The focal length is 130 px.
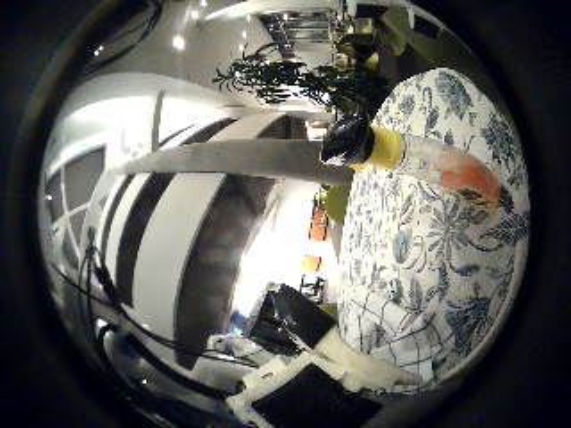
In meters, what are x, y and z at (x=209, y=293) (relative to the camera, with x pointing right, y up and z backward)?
(-1.355, -1.487, -2.028)

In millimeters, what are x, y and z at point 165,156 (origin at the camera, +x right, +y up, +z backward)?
(-2624, 1219, -2221)

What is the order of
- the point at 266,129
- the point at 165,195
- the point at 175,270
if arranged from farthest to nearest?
1. the point at 266,129
2. the point at 165,195
3. the point at 175,270

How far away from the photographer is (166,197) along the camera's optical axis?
2006 millimetres

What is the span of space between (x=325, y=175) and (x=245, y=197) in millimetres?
1717

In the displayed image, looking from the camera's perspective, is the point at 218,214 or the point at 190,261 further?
the point at 218,214

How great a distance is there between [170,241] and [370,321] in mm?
2339

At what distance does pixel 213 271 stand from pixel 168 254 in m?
0.841

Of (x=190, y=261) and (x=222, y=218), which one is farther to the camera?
(x=222, y=218)

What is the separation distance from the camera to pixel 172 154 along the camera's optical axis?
2.170m

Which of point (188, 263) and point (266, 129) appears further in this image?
point (266, 129)

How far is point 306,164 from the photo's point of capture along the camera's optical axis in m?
1.769

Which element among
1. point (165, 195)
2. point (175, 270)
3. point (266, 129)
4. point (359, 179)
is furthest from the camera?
point (266, 129)

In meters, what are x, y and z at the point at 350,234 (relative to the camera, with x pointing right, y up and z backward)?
(0.353, -0.124, -0.678)

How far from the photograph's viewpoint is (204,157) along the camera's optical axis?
204.5cm

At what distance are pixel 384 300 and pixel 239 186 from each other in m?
2.662

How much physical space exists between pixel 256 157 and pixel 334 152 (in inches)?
77.55

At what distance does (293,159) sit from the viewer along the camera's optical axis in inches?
69.98

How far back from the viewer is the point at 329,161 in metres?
0.115

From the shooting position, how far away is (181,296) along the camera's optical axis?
140.3cm

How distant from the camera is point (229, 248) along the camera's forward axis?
8.219 ft

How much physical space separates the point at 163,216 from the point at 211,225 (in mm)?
930

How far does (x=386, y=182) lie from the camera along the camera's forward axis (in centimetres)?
37.2
